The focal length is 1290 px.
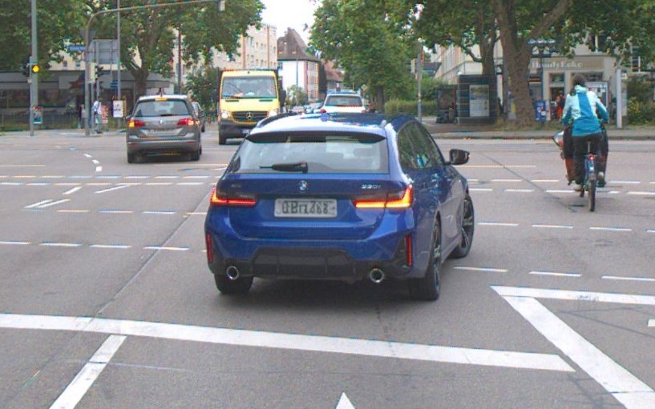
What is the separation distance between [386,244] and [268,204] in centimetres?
92

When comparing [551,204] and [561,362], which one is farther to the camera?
[551,204]

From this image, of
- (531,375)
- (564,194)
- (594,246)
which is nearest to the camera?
(531,375)

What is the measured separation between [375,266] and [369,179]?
0.62 metres

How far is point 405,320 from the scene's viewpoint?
31.1 ft

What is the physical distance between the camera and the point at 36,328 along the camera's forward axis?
30.2ft

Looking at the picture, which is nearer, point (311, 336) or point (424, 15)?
point (311, 336)

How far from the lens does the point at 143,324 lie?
9.22 meters

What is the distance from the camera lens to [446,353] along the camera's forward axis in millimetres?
8157

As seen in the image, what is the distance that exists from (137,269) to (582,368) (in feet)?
18.4

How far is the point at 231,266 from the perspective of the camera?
978 cm

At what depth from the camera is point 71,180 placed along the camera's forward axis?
25.9m

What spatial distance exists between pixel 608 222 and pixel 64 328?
8.94 m

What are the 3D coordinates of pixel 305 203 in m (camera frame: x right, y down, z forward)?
(-0.17, -0.01, 9.55)

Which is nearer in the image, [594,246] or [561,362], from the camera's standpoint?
[561,362]

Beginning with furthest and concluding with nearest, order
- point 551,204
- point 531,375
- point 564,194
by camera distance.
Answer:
point 564,194, point 551,204, point 531,375

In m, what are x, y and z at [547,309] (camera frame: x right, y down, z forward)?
(1.69, 0.76, 9.98)

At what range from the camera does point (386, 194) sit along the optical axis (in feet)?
31.2

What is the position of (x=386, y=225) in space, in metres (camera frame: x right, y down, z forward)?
(0.44, 0.14, 9.53)

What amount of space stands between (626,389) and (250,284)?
12.4ft

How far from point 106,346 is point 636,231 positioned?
853 cm

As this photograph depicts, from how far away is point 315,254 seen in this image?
9480mm

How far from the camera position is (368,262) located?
9438 mm
